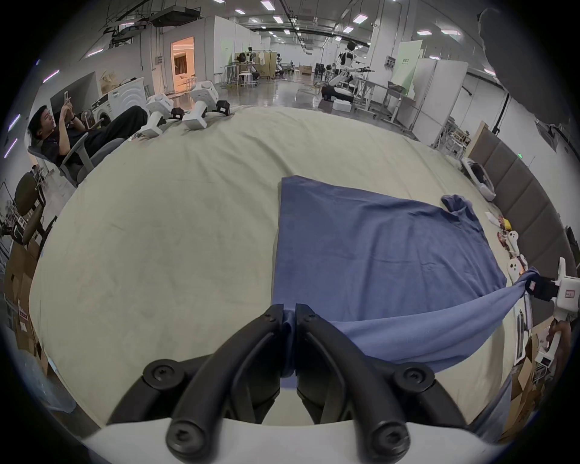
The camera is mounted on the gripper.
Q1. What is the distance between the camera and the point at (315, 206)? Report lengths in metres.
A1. 0.281m

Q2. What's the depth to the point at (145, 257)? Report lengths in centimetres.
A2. 19.5cm

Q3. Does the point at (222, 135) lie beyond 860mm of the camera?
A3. no

